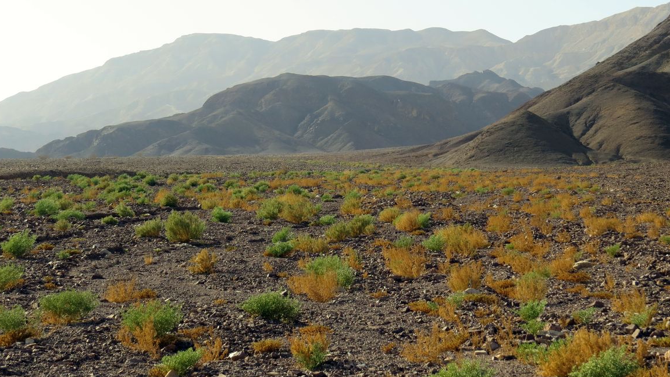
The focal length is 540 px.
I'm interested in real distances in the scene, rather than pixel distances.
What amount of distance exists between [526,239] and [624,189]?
13.4m

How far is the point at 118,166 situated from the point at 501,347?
58.6 metres

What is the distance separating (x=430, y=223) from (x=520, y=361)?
35.9ft

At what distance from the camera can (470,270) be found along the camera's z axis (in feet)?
34.5

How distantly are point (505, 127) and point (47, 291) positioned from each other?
76.1m

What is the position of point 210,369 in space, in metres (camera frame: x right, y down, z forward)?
(-1.54, 2.23, 6.59)

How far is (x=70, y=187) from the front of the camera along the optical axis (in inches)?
1208

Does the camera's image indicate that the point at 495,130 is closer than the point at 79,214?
No

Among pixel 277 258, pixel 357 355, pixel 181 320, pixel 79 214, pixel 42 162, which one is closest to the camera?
pixel 357 355

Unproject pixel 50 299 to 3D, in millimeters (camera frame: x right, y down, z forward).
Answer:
(-4551, 1781, 8401)

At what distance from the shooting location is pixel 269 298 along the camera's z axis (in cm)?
849

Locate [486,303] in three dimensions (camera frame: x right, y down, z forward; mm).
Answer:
(2505, 1913, 9015)

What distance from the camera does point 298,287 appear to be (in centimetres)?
1015

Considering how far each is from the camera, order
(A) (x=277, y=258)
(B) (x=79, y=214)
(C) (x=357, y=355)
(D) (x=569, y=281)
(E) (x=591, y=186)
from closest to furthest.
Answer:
(C) (x=357, y=355)
(D) (x=569, y=281)
(A) (x=277, y=258)
(B) (x=79, y=214)
(E) (x=591, y=186)

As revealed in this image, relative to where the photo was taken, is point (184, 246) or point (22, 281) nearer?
point (22, 281)

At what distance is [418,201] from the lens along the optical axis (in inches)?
916

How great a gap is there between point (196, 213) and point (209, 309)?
40.4 feet

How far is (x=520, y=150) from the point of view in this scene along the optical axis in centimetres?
7137

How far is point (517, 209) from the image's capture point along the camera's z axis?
20.0m

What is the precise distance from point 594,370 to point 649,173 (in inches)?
1487

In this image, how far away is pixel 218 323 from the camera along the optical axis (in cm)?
820

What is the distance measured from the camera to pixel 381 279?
36.2 ft

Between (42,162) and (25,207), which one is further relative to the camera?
(42,162)
